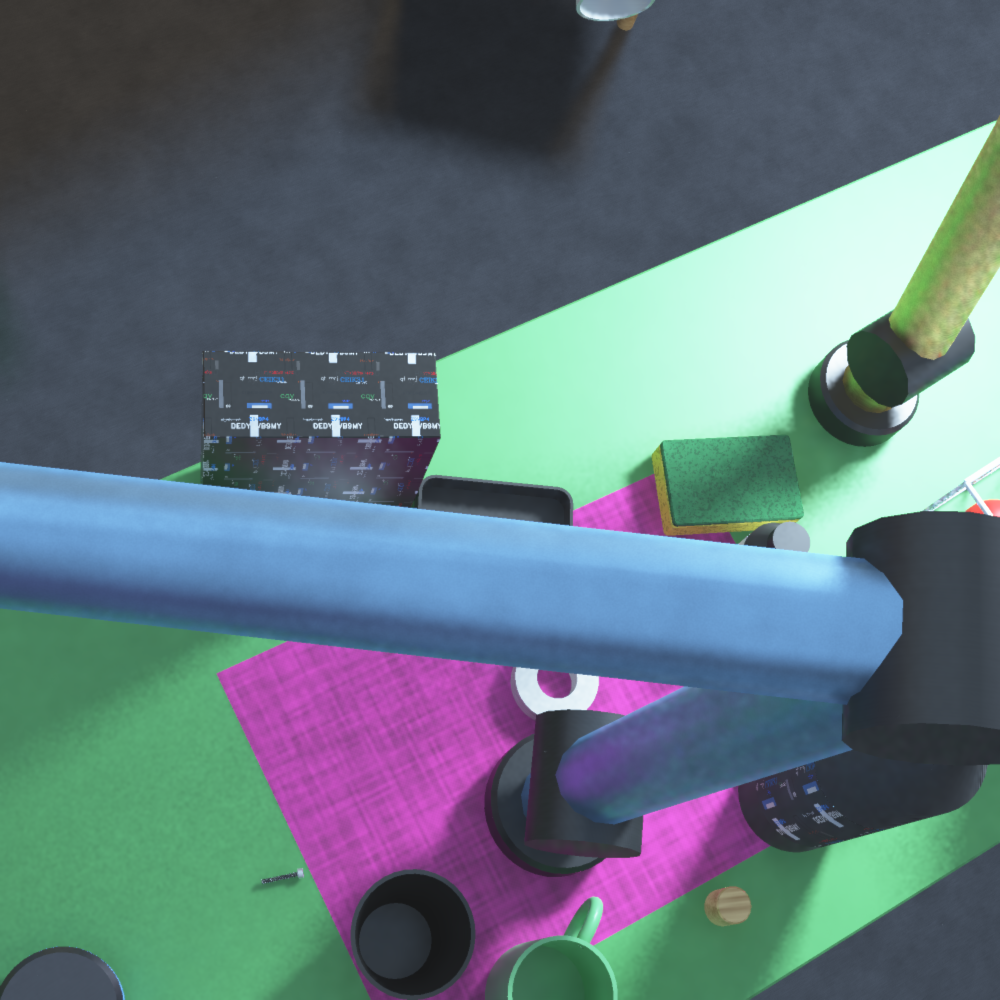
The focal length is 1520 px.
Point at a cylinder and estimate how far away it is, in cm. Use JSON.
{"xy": [727, 906], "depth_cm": 112.2}
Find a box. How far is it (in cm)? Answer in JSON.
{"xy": [320, 423], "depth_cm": 97.7}
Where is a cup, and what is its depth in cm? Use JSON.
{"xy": [412, 934], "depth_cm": 109.8}
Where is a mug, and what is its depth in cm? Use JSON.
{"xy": [556, 965], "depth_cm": 111.0}
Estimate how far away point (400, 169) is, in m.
2.326
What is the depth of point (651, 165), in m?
2.415
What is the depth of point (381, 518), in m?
0.622
